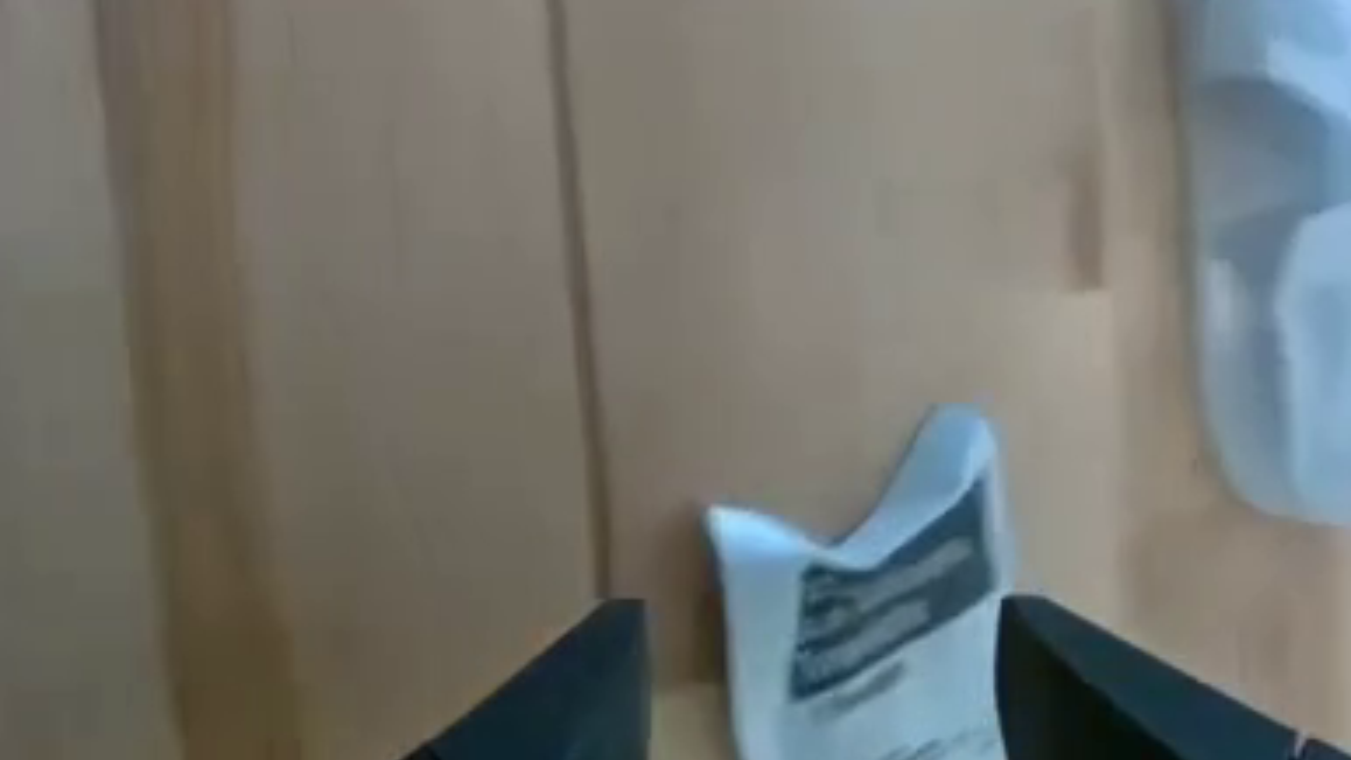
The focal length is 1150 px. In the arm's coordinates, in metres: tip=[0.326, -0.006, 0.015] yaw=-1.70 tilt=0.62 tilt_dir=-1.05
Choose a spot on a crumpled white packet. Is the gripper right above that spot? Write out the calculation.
Crumpled white packet: at (859, 667)
Spot straight below the gripper: (712, 623)
Offset right in the image ≈ 0.021 m
Offset up in the image ≈ -0.006 m
Image right, in the arm's axes = (cos(yaw), sin(yaw)) = (cos(-1.70), sin(-1.70)) = (-0.129, -0.992)
Image up, in the arm's axes = (-sin(yaw), cos(yaw)) = (0.992, -0.129)
Move = offset right × image right + offset up × image up = 0.021 × (-0.129, -0.992) + (-0.006) × (0.992, -0.129) = (-0.009, -0.020) m
Target = tip + move = (0.326, -0.006) + (-0.009, -0.020) = (0.317, -0.026) m
Length of the move = √((-0.009)² + (-0.020)²) = 0.022 m
Lined up (within 0.02 m)? 0.022 ≥ 0.02, so no
